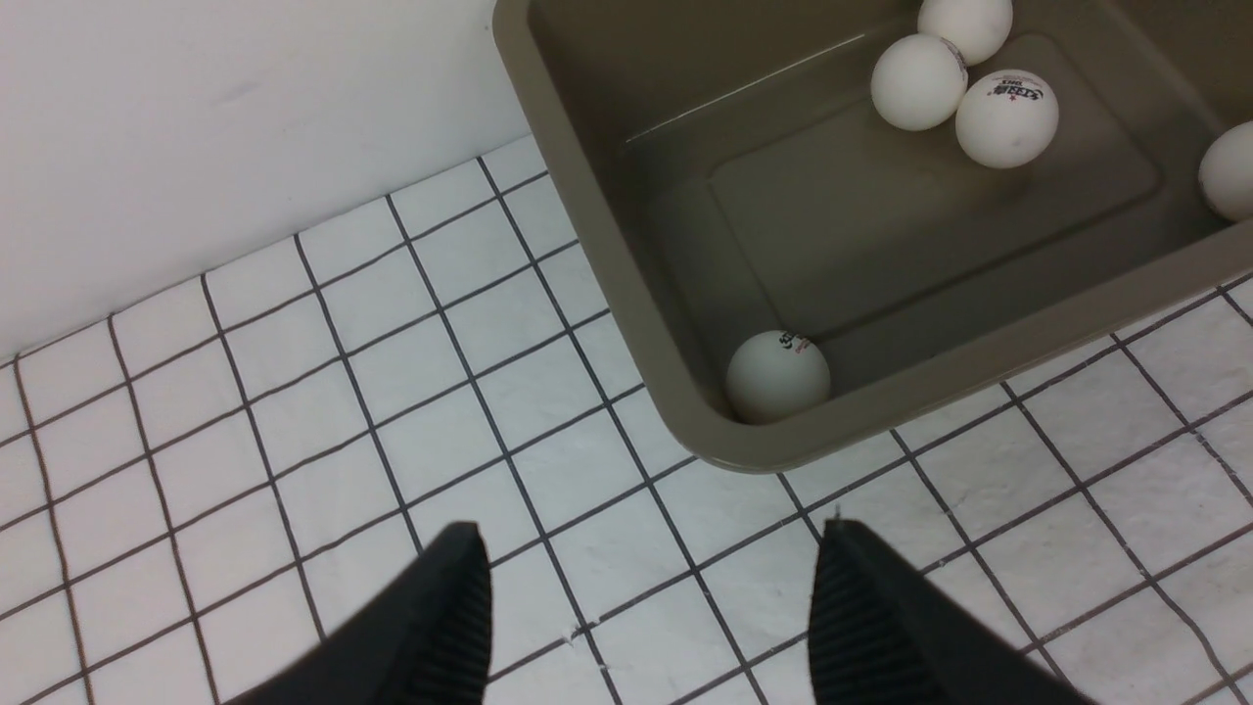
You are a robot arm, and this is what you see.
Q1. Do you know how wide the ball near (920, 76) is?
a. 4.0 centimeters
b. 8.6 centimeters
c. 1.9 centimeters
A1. a

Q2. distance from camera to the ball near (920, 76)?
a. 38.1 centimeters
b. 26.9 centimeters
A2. a

